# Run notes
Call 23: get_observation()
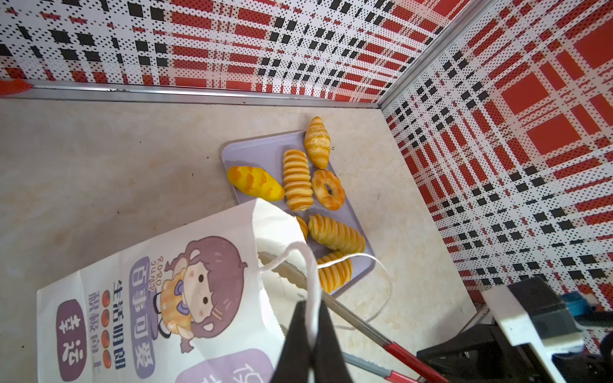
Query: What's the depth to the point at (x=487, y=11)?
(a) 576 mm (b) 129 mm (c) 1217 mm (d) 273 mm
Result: a
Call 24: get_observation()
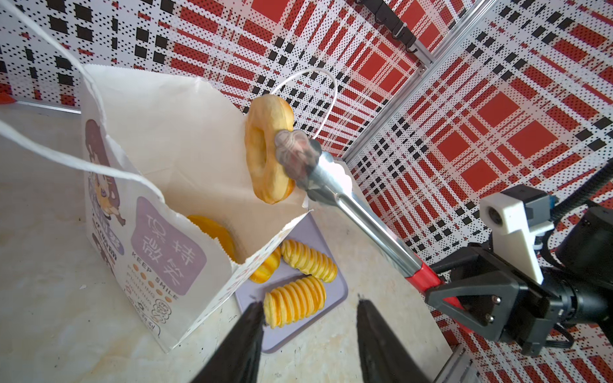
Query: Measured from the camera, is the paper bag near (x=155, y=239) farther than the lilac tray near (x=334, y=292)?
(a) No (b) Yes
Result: a
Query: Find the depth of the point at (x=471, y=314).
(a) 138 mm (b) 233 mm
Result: b
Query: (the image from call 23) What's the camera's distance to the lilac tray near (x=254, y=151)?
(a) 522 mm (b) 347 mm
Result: a
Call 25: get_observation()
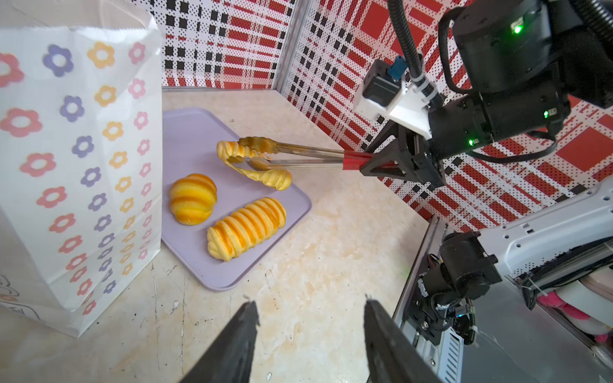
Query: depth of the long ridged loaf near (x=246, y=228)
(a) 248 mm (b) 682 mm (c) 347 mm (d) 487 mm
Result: c
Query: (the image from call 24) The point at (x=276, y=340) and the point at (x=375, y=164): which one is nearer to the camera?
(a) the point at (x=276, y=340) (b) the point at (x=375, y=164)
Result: a
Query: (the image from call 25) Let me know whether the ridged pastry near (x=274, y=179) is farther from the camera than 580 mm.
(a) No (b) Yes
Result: a
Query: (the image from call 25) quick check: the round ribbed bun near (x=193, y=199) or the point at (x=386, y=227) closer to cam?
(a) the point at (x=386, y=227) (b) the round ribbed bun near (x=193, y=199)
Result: b
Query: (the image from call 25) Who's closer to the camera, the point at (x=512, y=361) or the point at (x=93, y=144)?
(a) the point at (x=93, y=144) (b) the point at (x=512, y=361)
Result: a
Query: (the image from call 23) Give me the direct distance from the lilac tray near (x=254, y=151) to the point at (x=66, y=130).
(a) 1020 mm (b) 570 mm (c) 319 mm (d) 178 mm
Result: c
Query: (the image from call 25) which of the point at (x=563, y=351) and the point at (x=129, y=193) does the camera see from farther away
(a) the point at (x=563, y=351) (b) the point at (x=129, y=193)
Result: a
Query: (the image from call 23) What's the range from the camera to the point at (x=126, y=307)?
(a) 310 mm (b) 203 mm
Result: b
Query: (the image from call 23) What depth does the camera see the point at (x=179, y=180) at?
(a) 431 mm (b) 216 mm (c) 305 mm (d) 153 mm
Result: a
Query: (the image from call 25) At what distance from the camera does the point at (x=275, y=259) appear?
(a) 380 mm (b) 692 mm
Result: a
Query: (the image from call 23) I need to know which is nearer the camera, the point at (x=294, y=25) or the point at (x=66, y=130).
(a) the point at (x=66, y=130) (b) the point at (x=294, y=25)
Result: a
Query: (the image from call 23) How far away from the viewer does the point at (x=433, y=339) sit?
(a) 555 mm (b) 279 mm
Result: a
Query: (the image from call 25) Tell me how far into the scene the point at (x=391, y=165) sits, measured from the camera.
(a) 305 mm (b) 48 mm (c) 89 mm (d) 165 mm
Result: a
